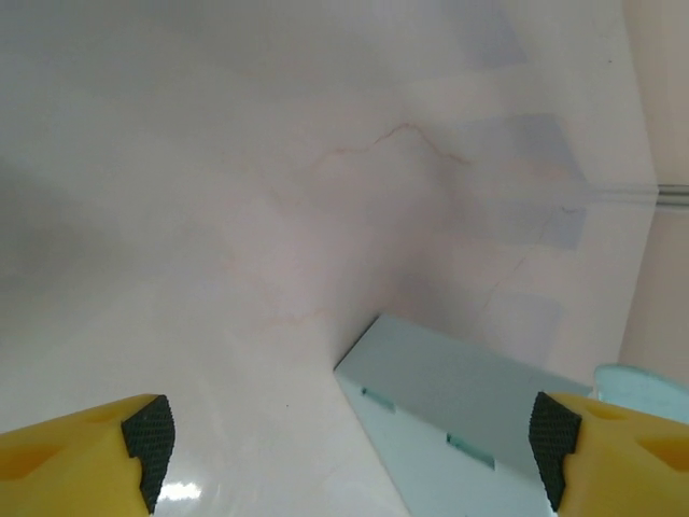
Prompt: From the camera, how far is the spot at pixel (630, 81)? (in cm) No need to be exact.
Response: 50 centimetres.

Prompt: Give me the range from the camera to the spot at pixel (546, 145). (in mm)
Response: 344 millimetres.

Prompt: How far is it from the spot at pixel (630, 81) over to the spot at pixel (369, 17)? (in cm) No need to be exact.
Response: 47 centimetres.

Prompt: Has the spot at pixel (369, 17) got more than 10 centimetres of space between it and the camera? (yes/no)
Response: Yes.

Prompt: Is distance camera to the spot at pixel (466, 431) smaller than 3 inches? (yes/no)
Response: No.

